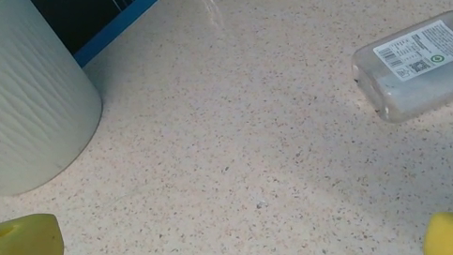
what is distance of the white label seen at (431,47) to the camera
The white label seen at (431,47) sits about 39.3 cm away.

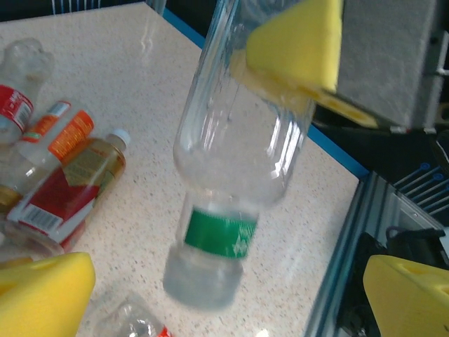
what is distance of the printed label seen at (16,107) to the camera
The printed label seen at (16,107) sits about 33.6 cm away.

